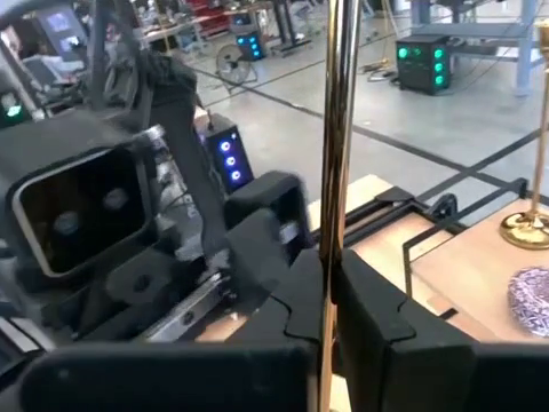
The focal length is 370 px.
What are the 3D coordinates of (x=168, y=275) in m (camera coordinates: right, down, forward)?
(-0.042, 0.028, 0.152)

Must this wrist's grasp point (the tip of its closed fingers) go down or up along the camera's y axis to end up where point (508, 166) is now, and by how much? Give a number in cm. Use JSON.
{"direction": "up", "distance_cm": 26.2}

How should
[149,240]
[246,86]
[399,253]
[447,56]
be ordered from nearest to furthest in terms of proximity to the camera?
1. [149,240]
2. [399,253]
3. [447,56]
4. [246,86]

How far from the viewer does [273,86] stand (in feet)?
15.953

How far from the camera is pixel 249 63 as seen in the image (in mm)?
5404

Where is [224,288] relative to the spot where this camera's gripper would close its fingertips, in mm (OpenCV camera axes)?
(-39, 18, 57)

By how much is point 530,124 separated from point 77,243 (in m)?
3.120

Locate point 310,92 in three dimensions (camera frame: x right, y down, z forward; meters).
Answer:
(0.426, -1.332, 4.329)

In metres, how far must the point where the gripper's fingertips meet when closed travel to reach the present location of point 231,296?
0.072

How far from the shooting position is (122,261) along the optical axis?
0.462 feet

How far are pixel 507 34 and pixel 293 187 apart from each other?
3.582m

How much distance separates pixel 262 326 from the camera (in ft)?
0.209

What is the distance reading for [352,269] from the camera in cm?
9.0

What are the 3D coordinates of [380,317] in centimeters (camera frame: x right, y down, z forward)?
(1.9, 2.0, 6.7)

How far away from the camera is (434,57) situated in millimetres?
3265

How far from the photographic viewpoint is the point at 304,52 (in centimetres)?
564.7

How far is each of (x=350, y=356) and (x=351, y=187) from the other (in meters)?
0.813

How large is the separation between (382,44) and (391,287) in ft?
16.160

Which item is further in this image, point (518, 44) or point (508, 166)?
point (518, 44)

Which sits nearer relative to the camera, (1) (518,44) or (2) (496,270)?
(2) (496,270)

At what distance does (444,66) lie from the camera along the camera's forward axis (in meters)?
3.348

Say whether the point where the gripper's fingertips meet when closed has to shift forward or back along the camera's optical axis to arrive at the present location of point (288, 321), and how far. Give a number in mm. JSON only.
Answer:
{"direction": "back", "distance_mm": 43}

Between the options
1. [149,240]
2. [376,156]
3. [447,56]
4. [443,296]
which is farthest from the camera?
[447,56]

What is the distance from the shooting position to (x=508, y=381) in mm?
34

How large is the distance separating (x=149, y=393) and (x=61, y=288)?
0.111m

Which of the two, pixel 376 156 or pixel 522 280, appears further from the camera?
pixel 376 156
